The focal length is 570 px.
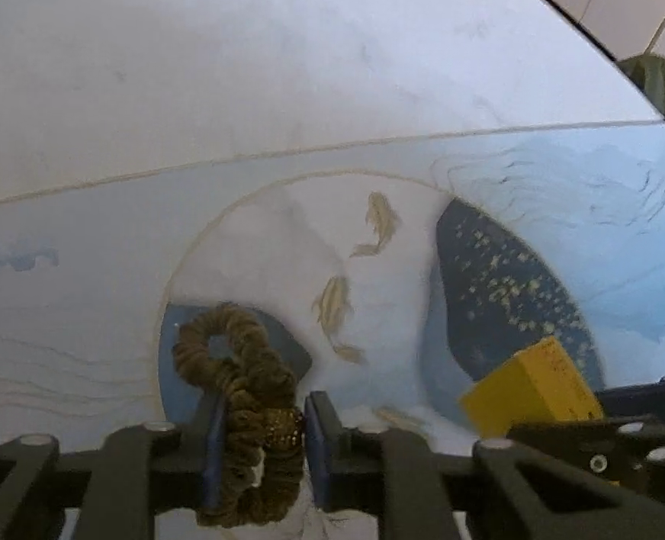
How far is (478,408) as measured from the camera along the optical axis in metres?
0.19

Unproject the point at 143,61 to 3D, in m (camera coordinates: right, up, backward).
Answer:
(-0.123, 0.139, -0.346)

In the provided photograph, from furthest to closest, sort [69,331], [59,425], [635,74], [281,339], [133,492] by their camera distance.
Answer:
[635,74], [281,339], [69,331], [59,425], [133,492]

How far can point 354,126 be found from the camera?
358 mm

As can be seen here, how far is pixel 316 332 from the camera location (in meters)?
0.27

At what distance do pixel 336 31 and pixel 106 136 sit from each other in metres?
0.21

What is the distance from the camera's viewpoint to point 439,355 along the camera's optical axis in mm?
275

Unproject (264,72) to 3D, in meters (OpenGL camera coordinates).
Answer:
(-0.044, 0.134, -0.368)

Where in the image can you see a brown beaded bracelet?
(241, 384)

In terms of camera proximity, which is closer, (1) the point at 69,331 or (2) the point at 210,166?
(1) the point at 69,331

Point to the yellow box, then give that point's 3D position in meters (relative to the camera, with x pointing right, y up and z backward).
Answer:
[534, 387], at (0.066, -0.038, -0.175)

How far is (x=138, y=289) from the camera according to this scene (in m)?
0.25

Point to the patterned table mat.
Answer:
(54, 284)

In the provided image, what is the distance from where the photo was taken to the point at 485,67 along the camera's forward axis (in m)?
0.45

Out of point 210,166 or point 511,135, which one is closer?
point 210,166

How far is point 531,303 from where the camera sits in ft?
1.02

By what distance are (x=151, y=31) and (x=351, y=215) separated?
0.665 ft

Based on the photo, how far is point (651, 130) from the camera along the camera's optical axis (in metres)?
0.49

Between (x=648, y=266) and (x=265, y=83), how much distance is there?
0.977 feet

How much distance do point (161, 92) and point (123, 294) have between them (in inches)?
5.89
